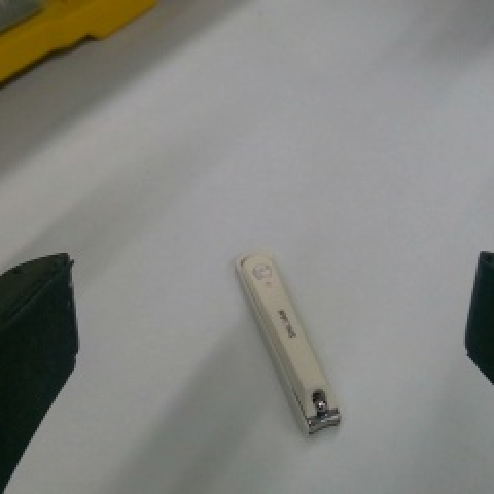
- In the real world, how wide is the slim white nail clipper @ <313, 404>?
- Around 1.3 centimetres, I'd say.
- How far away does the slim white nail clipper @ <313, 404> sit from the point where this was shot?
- 14.3 centimetres.
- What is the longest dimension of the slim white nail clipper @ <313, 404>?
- Maybe 6.9 centimetres.
